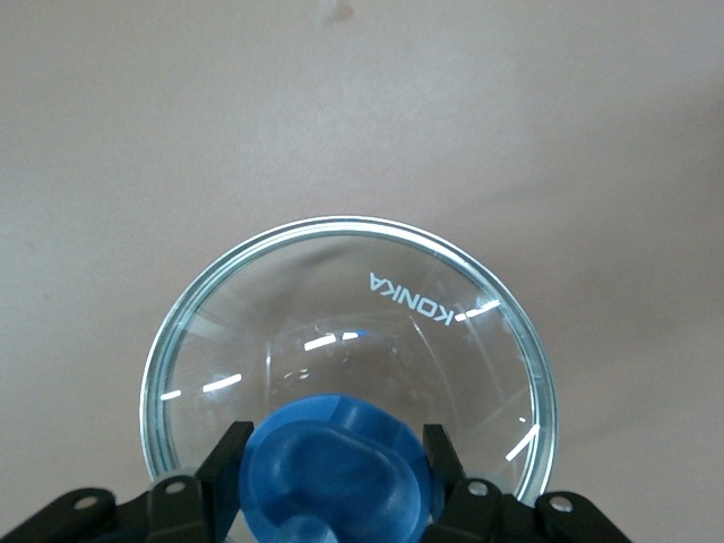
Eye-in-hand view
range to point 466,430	27.0 cm
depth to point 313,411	14.5 cm
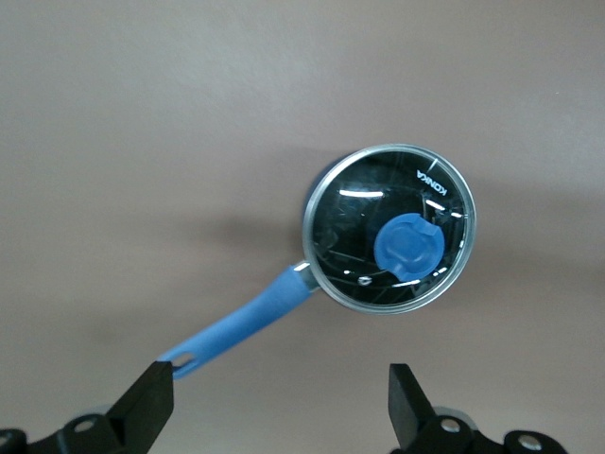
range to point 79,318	42.6 cm
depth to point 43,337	42.7 cm
